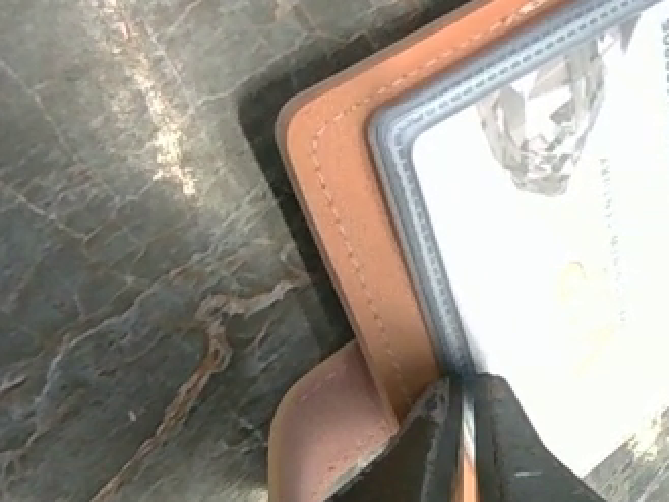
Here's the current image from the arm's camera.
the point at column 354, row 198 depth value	12.5 cm
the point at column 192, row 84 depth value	11.3 cm
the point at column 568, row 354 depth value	15.4 cm
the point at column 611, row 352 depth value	16.1 cm
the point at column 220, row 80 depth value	11.5 cm
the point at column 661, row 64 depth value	13.9 cm
